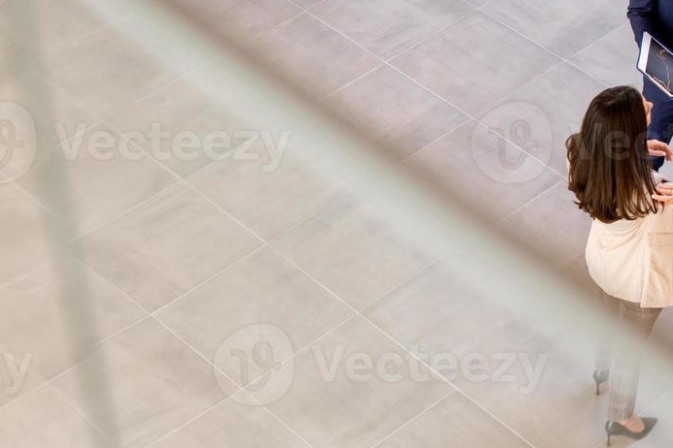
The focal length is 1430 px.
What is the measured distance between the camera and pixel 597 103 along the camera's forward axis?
11.3 feet

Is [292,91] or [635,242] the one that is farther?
[635,242]

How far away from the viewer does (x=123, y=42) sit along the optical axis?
1.11m

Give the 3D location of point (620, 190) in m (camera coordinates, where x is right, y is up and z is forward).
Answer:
(0.70, 0.08, 3.50)

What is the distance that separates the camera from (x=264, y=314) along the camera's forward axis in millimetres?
1222

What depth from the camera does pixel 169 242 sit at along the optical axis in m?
1.32

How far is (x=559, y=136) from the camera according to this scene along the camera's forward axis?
5.40 m

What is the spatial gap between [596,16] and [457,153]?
3.46 feet

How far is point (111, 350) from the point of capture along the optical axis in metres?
1.24

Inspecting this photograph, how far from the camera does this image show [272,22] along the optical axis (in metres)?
5.93

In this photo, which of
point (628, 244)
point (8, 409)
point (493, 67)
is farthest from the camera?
point (493, 67)

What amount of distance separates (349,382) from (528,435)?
24cm

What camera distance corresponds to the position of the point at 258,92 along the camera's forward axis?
3.38ft

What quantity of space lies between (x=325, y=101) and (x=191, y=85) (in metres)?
0.10

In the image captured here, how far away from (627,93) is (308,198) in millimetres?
2449

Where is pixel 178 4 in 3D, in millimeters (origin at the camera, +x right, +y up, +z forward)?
(-123, 172, 1108)

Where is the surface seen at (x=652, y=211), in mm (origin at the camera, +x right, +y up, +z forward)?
(781, 30, 3541)

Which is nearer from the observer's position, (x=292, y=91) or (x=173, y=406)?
(x=292, y=91)

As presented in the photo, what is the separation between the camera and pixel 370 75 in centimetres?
567

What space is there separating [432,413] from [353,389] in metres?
1.05

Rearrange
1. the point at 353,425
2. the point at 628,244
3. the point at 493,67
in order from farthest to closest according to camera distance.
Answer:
the point at 493,67, the point at 628,244, the point at 353,425

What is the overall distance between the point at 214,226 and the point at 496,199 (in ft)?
12.7

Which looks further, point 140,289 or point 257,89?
point 140,289
